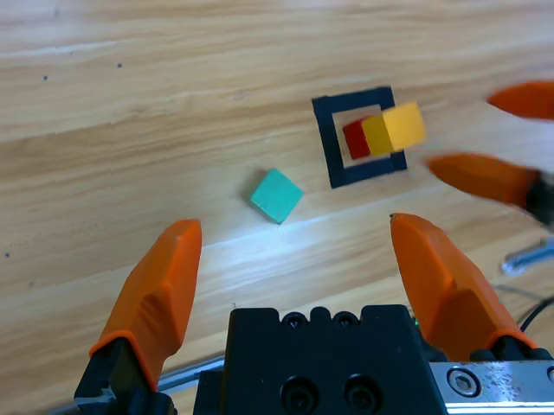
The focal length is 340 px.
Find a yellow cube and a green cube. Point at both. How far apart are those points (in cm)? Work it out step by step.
Yellow cube: at (396, 129), depth ≈ 31.4 cm
Green cube: at (275, 196), depth ≈ 32.8 cm
Gap across the image ≈ 12.8 cm
Depth gap = 32.8 − 31.4 = 1.4 cm
Distance = √(gap across the image² + depth gap²) = √(12.8² + 1.4²) = 12.9 cm
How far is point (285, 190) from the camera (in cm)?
33.0
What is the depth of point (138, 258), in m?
0.34
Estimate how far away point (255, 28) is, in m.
0.36
